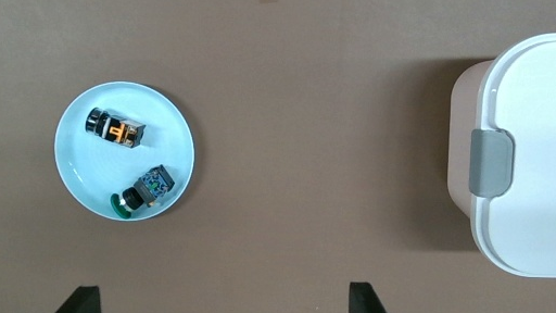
Operator: To pick up the plate at (77,166), how wide is it across in centimetres? Answer in a sentence.
Robot: I'd estimate 18.8cm.
Operator: How far from the plate at (77,166) is the switch at (116,128) in centimetres? Answer in a sentence.
Robot: That's roughly 9.5cm.
